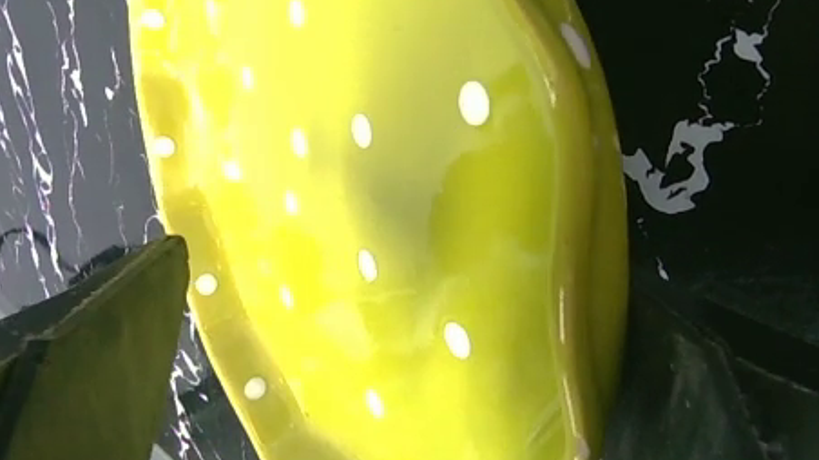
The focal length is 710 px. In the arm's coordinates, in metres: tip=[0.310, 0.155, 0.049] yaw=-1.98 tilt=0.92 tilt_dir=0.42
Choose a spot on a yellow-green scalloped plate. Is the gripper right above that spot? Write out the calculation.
Yellow-green scalloped plate: at (379, 127)
Spot straight below the gripper: (400, 241)
Offset right in the picture ≈ -0.007 m
Offset up in the picture ≈ 0.024 m
Picture right, in the arm's axes = (cos(yaw), sin(yaw)) = (cos(-1.98), sin(-1.98)) = (-0.398, -0.917)
Picture up, in the arm's axes = (-sin(yaw), cos(yaw)) = (0.917, -0.398)
Move = offset right × picture right + offset up × picture up = -0.007 × (-0.398, -0.917) + 0.024 × (0.917, -0.398) = (0.025, -0.003) m
Target = tip + move = (0.310, 0.155) + (0.025, -0.003) = (0.335, 0.152) m
Distance to move = √(0.025² + (-0.003)²) = 0.025 m
Lined up (within 0.02 m)? 0.025 ≥ 0.02, so no
